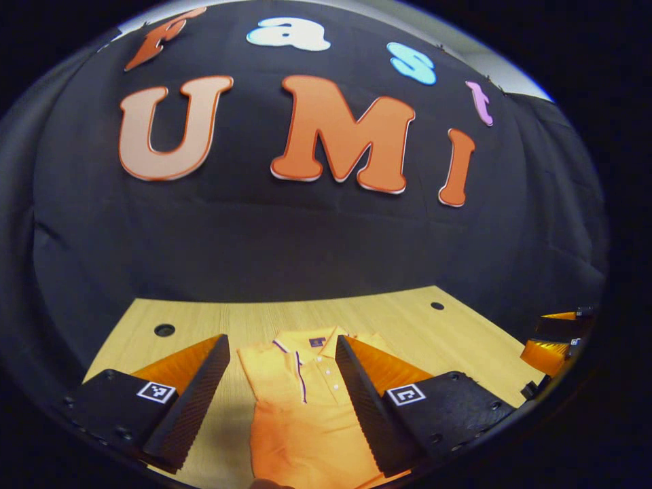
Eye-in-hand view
what is distance of the spot at [111, 153] to the camera
Give it in centimeters. A rough figure will do. Say it as you would aloud. -> Thirty centimetres.
Judging from the image, how far is the spot at [317, 369] from the spot at [380, 114]? Give it in centimeters. A rough figure will do. Say it as you would aloud. -> Seventy-three centimetres.
Which one is closer to the lens, the spot at [456, 172] or the spot at [289, 388], in this image? -> The spot at [289, 388].
How far into the scene is the spot at [317, 369], counting from the camera? Give it in centimeters. A rough figure will do. Say it as you would aloud. -> Thirty-nine centimetres.
What is the distance between the camera and the spot at [380, 114]? Give it in centimeters. A rough figure will do. Say it as you would aloud. -> Fifty centimetres.
Work out how far the spot at [111, 153] is from the spot at [456, 172]. Give it in centimeters. A rough figure will do. Say it as you would aloud. -> One hundred six centimetres.
What's the distance to the spot at [159, 202] from the camera position? Give it in centimeters. A rough figure will do. Say it as you would aloud. -> Forty-one centimetres.
I want to know how far the spot at [327, 197] is from the camera. Give it in centimeters. A rough figure will do. Say it as you would aloud. -> Fifty-six centimetres.
